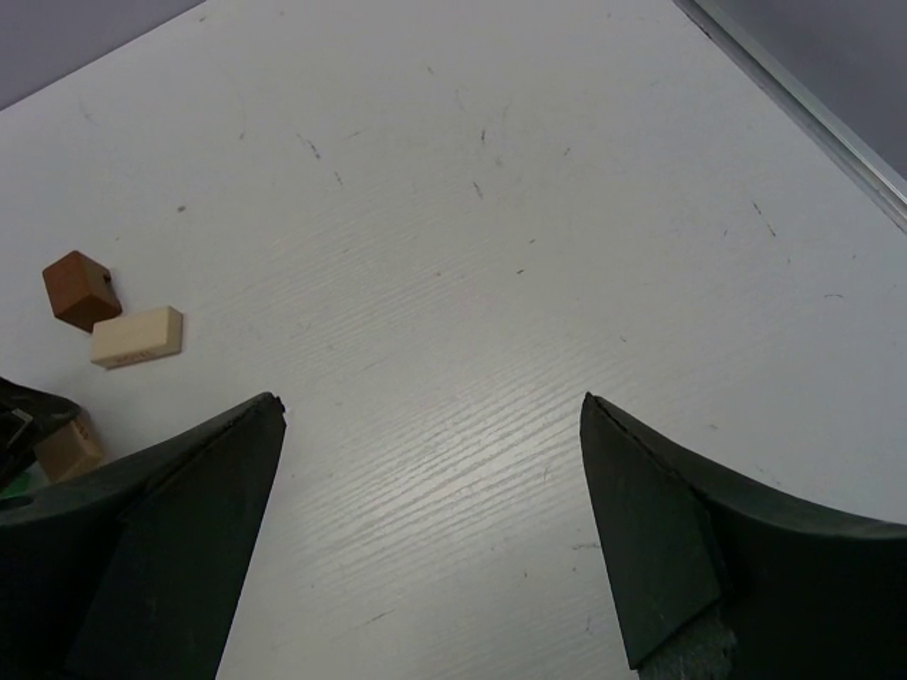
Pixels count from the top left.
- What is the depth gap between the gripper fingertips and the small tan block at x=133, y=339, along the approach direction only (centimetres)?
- Approximately 15.5 centimetres
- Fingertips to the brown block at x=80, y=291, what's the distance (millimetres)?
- Approximately 341 millimetres
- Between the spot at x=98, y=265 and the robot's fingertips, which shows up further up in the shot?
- The spot at x=98, y=265
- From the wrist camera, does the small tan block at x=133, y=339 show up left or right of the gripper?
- Left
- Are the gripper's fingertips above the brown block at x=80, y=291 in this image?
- No
